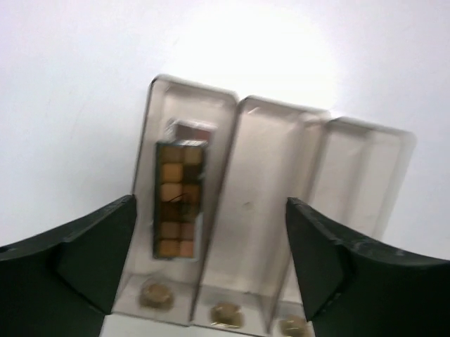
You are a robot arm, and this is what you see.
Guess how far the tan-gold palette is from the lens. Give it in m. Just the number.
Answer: 0.284
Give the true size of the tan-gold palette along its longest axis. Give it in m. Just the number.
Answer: 0.126
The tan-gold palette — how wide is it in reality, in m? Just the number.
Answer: 0.049
